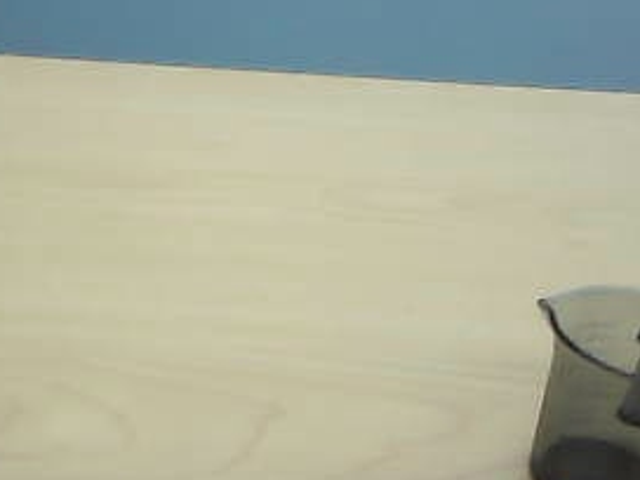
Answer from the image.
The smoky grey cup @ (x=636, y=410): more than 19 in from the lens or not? No.
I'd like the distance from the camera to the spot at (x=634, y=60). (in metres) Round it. 0.76 m from the camera.
